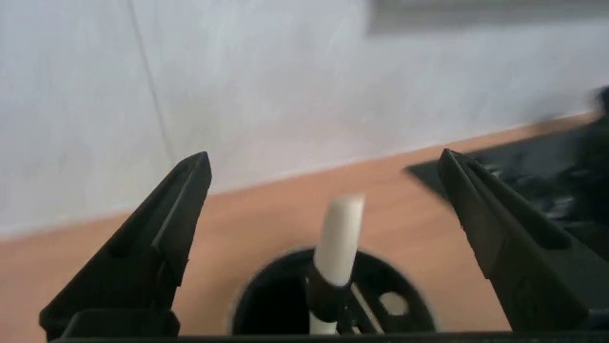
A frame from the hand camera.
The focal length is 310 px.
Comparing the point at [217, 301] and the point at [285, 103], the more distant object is the point at [285, 103].
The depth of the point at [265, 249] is twenty-one inches.
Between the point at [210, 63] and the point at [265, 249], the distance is fourteen inches.
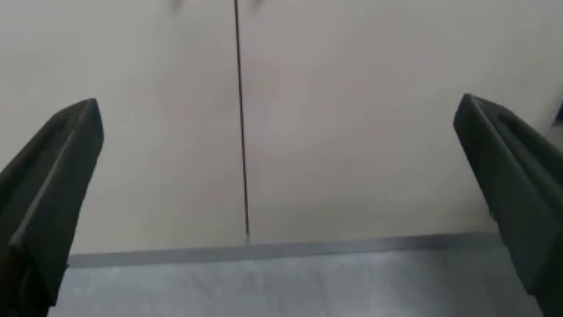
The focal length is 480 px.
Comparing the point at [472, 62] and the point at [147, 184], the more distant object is the point at [147, 184].
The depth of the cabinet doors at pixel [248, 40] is twenty inches.
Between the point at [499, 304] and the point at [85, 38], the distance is thirty-one inches.
